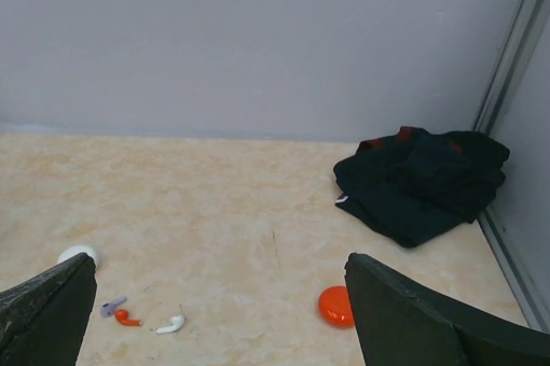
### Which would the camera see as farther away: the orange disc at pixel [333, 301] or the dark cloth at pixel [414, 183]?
The dark cloth

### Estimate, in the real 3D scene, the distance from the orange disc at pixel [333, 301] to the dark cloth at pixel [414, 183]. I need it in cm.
21 cm

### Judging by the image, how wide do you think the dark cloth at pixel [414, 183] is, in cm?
21 cm

